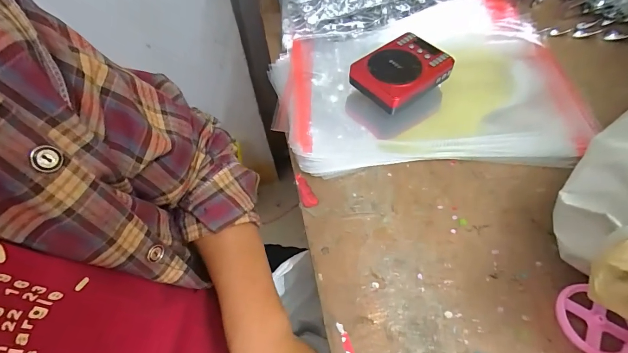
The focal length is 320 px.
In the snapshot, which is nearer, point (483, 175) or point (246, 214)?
point (246, 214)

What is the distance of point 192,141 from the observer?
0.977 feet

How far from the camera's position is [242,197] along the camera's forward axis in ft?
1.054

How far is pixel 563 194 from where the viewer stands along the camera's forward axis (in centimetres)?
30.8

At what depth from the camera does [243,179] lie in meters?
0.337

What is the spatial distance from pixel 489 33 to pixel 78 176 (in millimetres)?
589

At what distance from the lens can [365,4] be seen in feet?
1.662

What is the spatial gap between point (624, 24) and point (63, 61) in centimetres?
78.3

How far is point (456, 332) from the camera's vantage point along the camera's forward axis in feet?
0.986

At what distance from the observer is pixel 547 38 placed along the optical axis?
1.755ft

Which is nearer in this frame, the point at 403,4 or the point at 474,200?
the point at 474,200

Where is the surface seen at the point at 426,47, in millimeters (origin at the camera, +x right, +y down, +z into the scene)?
(156, -180, 451)

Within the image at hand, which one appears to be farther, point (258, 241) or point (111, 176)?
point (258, 241)

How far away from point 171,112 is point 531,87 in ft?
1.742

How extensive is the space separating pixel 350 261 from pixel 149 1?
73.7cm

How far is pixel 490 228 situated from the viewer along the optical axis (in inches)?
14.08

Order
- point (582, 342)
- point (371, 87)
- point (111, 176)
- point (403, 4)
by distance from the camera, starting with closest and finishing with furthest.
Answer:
point (111, 176) < point (582, 342) < point (371, 87) < point (403, 4)

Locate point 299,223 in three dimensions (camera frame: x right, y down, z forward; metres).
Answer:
(-0.053, 0.170, 1.168)

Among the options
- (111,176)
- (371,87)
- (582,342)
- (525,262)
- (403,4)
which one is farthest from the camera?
(403,4)

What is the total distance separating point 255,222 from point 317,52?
34.6 cm

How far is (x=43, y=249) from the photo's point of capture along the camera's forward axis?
7.47 inches

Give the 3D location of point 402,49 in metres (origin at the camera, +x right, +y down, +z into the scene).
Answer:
(0.124, -0.176, 0.450)

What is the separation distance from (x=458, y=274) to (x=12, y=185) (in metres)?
0.358
